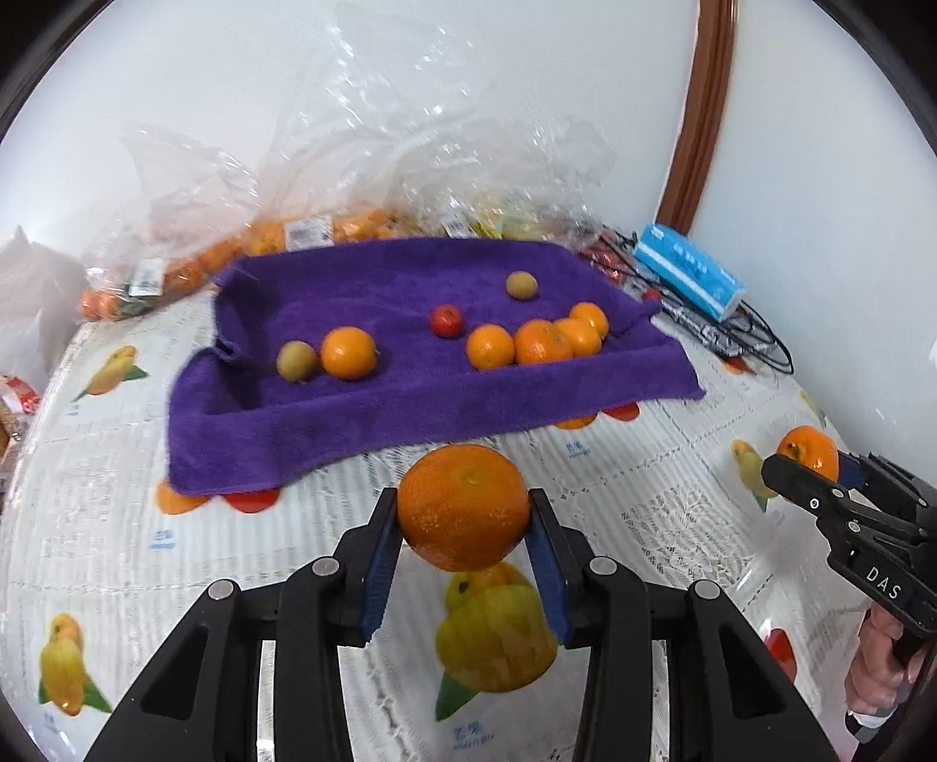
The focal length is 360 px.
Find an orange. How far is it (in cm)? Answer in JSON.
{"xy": [463, 509], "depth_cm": 9.3}
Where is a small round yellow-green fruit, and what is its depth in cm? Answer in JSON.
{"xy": [297, 361], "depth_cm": 20.1}
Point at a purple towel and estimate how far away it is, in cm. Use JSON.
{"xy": [245, 429], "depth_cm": 14.5}
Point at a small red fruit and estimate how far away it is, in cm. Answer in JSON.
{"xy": [447, 323], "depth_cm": 25.2}
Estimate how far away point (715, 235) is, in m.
0.507
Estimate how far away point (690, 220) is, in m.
0.547
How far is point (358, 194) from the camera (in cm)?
32.4
